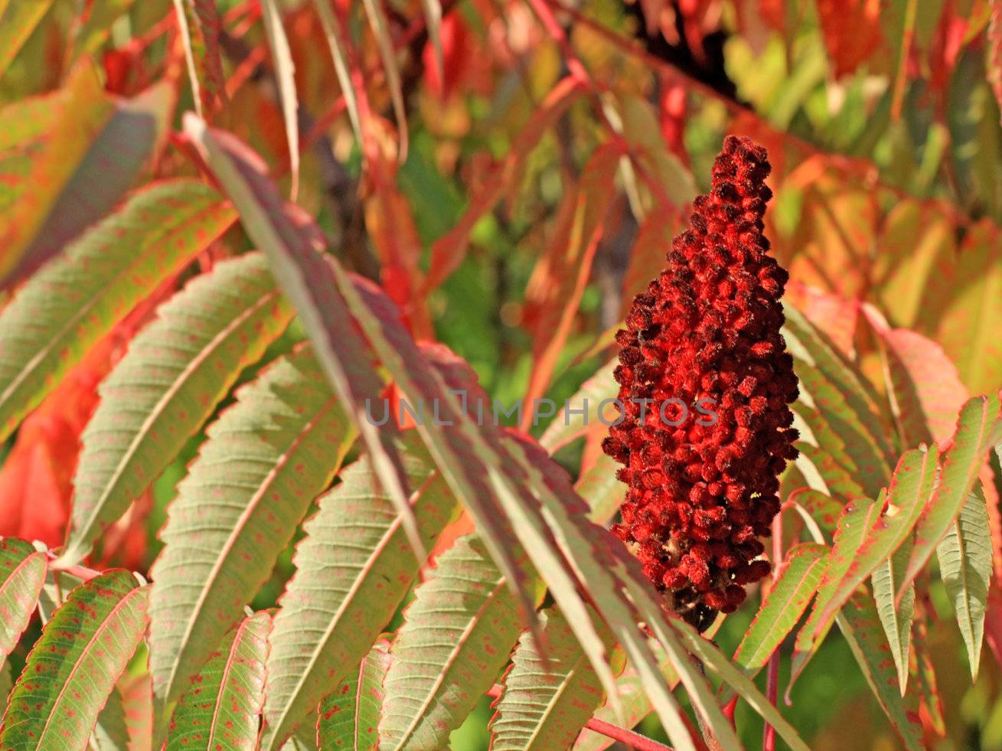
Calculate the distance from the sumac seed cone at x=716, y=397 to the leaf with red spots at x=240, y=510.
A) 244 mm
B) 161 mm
B
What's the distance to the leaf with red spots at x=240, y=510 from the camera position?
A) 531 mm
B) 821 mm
A
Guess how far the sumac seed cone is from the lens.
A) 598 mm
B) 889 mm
A
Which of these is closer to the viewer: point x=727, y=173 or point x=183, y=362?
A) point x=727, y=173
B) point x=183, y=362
B
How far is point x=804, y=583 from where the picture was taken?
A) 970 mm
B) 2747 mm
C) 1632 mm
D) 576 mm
D
